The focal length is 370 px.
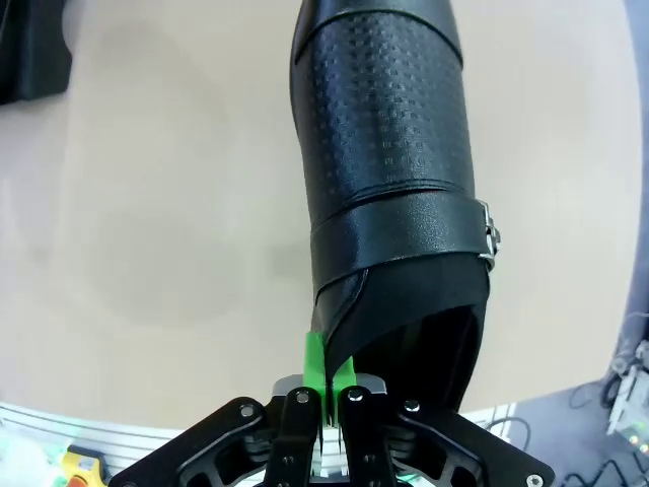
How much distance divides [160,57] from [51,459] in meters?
0.72

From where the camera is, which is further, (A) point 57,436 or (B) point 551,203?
(A) point 57,436

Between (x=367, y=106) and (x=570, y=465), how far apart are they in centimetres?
256.7

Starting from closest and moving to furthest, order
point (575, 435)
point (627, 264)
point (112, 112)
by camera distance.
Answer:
point (112, 112), point (627, 264), point (575, 435)

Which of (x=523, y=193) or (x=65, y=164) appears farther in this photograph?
(x=523, y=193)

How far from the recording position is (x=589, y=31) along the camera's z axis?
306mm

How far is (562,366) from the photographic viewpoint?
0.40 metres

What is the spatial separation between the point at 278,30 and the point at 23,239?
1.094 feet

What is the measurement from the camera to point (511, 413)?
56.8 cm

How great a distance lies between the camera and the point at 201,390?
0.35m

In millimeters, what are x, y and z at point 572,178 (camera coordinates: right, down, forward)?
(280, -84, 344)

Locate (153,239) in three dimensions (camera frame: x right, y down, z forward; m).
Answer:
(-0.157, -0.012, 0.316)

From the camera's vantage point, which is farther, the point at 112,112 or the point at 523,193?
the point at 523,193

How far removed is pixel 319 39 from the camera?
0.11 meters

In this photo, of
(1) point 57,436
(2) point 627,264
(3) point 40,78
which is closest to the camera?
(3) point 40,78

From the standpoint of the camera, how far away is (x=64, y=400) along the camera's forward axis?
34.0cm

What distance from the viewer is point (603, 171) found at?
0.35 m

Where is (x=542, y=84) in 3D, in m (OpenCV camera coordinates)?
(0.233, -0.180, 0.317)

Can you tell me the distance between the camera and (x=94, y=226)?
12.06 inches

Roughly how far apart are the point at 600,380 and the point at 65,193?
7.483ft

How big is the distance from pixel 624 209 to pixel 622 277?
0.09 metres

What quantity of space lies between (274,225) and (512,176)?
0.794 feet

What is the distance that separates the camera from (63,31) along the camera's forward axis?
25.5cm
